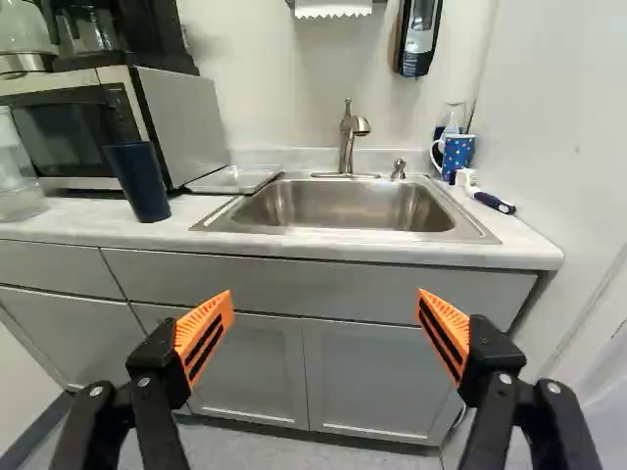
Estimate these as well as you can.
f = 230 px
### What distance is there between the point at (532,87) and the point at (115,140)?
(A) 4308 millimetres
(B) 2608 millimetres
(C) 956 millimetres
(D) 1579 millimetres
C

### Which of the point at (213,293) and the point at (468,198) is at the front, depth-wise?
(A) the point at (213,293)
(B) the point at (468,198)
A

### Where along the depth axis is the point at (115,140), counting from the camera?
(A) 562 millimetres
(B) 349 millimetres
A

### Please compare the point at (532,87) and the point at (142,324) and say which is nearer to the camera.
(A) the point at (532,87)
(B) the point at (142,324)
A

### Tell me the distance from the camera to the point at (162,303).
(A) 1435 millimetres
(B) 889 millimetres
(C) 551 millimetres
C

### What's the depth to the point at (223,346)?
(A) 588 millimetres
(B) 1203 millimetres
(C) 288 millimetres
A

### Could you work out the distance between the point at (223,346) and the point at (142,324)?
(A) 381 millimetres
(B) 220 millimetres
B

